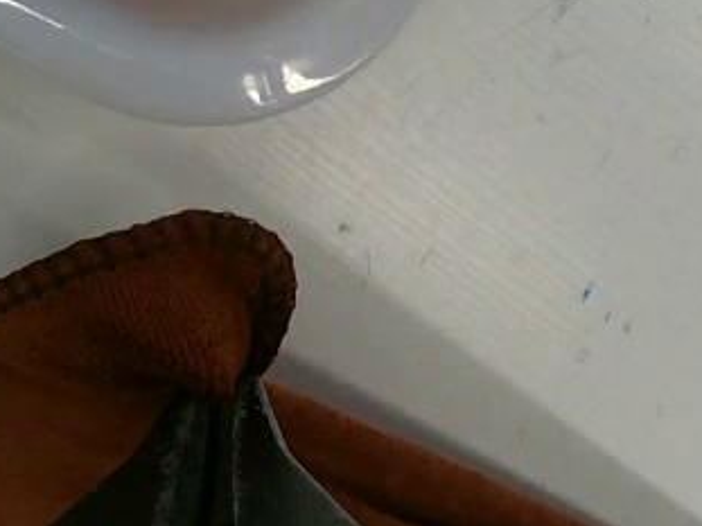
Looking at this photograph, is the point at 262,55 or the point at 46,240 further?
the point at 46,240

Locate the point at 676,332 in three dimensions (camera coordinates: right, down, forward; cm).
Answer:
(9.9, 2.1, 27.8)

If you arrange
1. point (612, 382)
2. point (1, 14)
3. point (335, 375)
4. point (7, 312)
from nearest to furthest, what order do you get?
1. point (1, 14)
2. point (7, 312)
3. point (335, 375)
4. point (612, 382)

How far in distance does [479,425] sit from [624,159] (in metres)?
0.089

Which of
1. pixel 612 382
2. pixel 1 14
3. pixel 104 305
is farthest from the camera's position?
pixel 612 382

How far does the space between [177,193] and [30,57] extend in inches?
4.39

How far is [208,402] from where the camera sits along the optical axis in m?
0.130

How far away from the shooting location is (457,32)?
0.242 meters

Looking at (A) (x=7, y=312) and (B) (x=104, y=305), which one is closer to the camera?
(B) (x=104, y=305)

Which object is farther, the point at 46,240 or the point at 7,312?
the point at 46,240

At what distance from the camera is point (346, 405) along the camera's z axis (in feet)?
0.834

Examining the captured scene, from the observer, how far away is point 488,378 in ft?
0.867

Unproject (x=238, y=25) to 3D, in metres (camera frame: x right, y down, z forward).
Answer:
(-0.017, -0.035, 0.127)

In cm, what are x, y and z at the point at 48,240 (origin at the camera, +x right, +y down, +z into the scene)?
(-7.9, -0.6, 22.4)

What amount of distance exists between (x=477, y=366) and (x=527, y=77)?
84mm

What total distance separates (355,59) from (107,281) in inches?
2.85

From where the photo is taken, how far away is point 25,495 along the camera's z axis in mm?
216

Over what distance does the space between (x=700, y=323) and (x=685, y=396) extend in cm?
2.3

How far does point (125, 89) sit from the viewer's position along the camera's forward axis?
0.402 ft

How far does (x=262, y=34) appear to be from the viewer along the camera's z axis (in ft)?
0.417

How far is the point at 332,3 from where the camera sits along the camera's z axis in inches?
5.06

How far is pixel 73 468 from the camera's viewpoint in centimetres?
21.0
